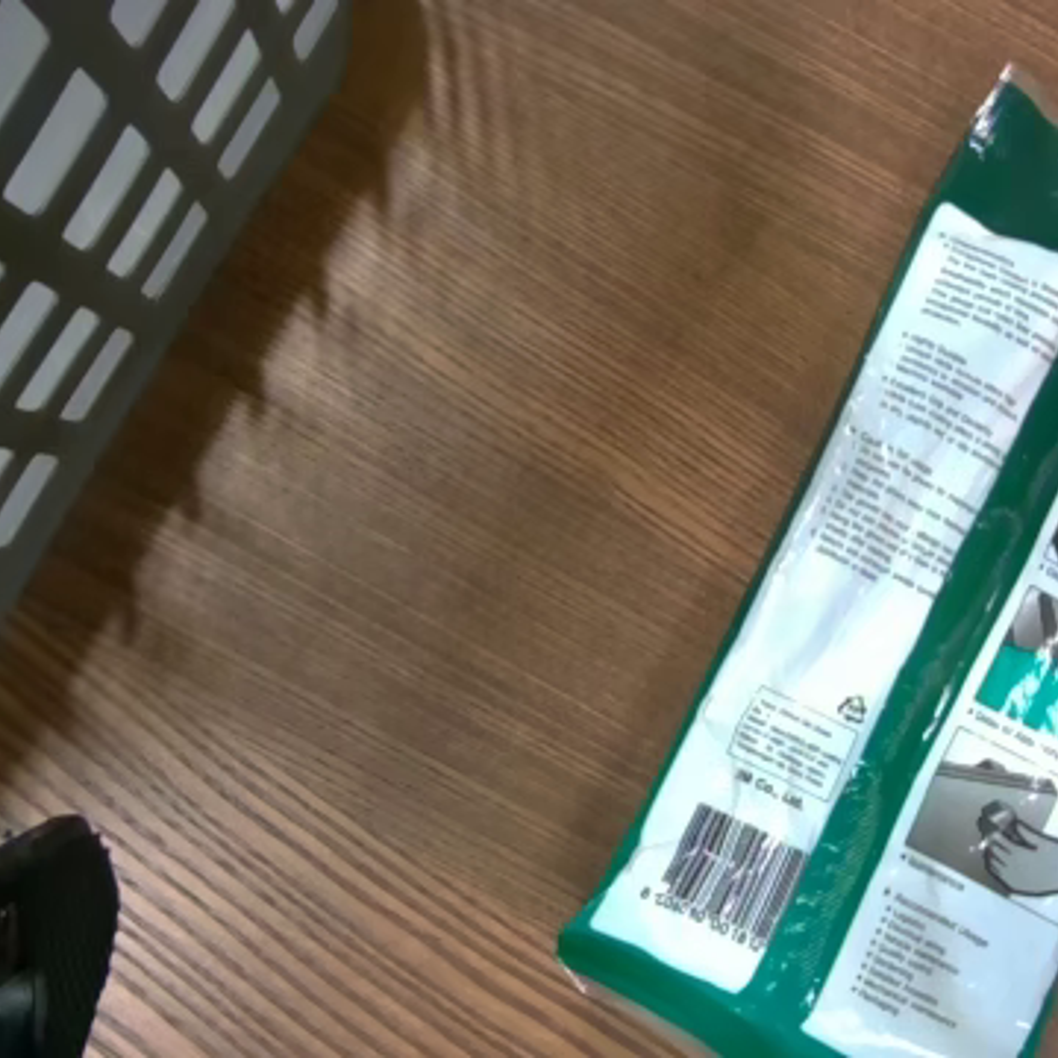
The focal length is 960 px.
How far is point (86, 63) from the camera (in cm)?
16.4
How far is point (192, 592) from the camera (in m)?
0.283
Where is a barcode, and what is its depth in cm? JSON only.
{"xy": [733, 871], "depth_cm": 26.8}
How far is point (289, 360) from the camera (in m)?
0.288
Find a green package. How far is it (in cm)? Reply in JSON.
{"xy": [830, 912], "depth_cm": 27.0}
